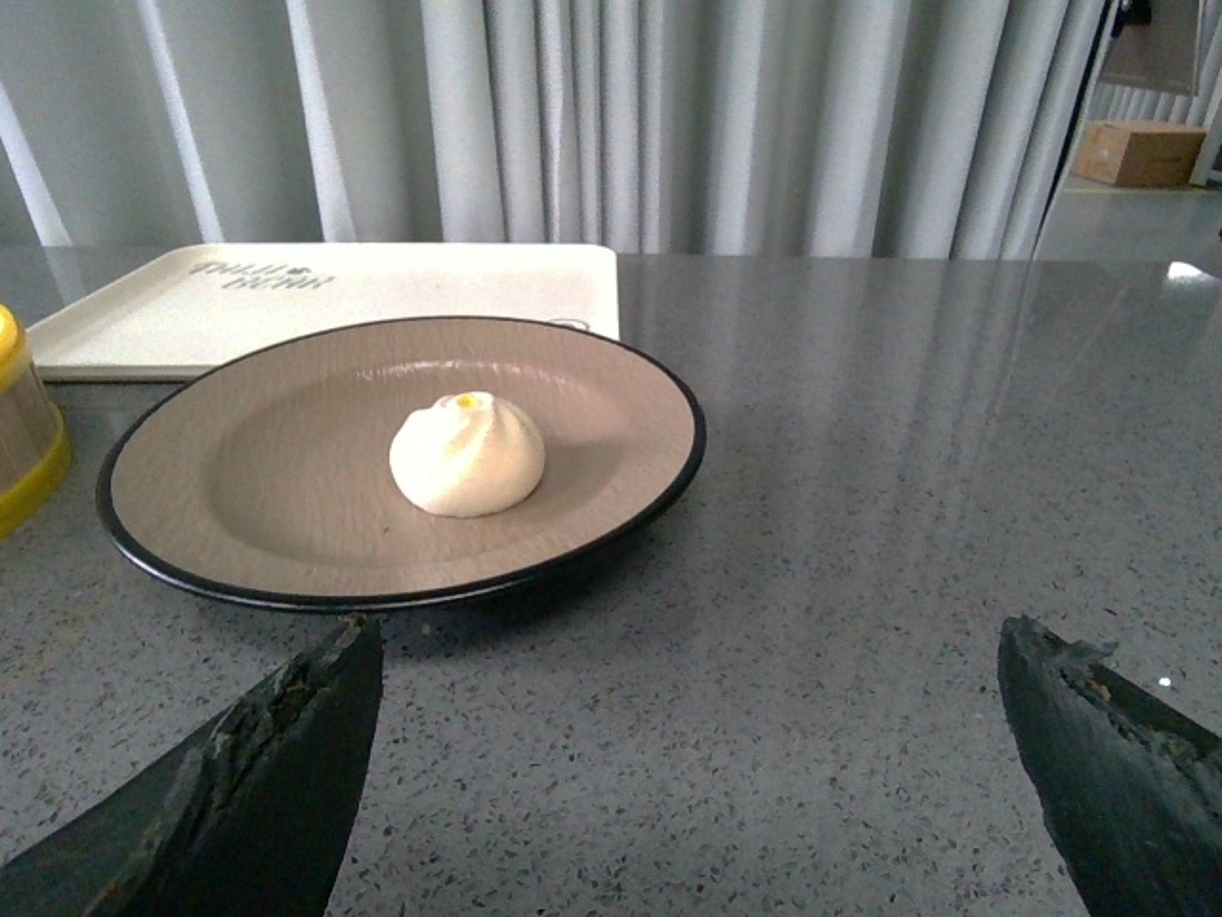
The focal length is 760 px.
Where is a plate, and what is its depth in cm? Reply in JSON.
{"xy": [249, 491], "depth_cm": 29.4}
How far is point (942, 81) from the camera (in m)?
0.643
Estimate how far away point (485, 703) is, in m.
0.237
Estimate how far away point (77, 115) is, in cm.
68.3
